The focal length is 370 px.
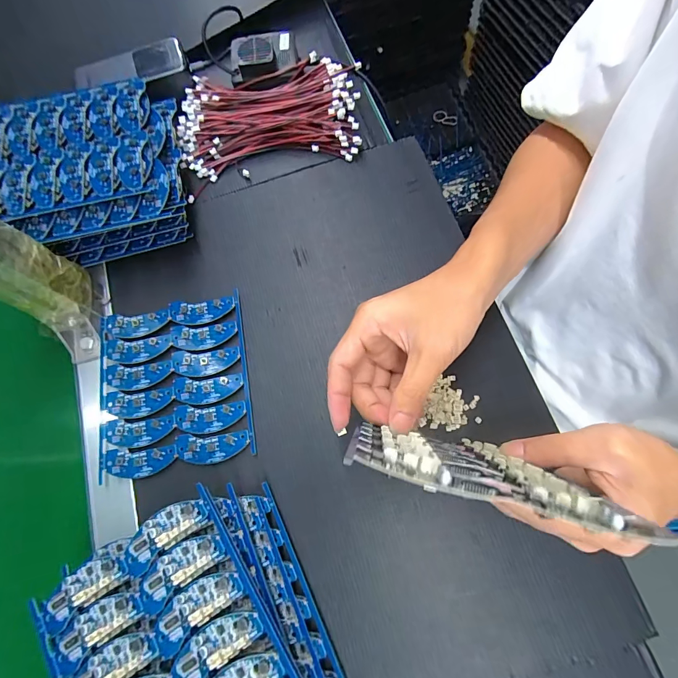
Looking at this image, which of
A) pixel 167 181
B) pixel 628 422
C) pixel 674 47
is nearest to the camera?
pixel 674 47

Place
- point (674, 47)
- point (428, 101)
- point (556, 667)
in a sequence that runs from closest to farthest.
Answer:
point (674, 47) → point (556, 667) → point (428, 101)

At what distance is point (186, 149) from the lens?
0.421 metres

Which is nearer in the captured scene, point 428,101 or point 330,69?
point 330,69

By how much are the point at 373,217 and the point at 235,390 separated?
0.230 metres

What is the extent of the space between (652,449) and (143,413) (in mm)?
379

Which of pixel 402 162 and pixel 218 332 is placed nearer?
pixel 218 332

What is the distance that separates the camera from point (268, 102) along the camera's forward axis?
41.9cm

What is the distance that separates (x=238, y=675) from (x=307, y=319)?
0.266 metres

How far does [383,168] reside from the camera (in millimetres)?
414

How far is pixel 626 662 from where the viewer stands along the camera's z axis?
26.3 cm

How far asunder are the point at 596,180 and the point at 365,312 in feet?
0.666

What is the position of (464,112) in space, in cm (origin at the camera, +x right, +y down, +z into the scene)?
(39.7, -72.1, 118.4)

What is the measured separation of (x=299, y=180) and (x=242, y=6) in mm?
313

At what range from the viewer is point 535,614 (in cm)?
27.4

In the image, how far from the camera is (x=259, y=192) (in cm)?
41.4

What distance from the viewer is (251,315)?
36.5cm

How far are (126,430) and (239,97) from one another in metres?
0.374

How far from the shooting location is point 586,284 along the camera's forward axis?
345 millimetres

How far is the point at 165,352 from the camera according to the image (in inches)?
14.04

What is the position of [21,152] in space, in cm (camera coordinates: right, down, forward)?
(-29.2, -17.2, 34.3)

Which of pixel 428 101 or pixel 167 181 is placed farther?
pixel 428 101

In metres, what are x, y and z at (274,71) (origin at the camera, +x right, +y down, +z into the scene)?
(-0.073, -0.301, 0.420)
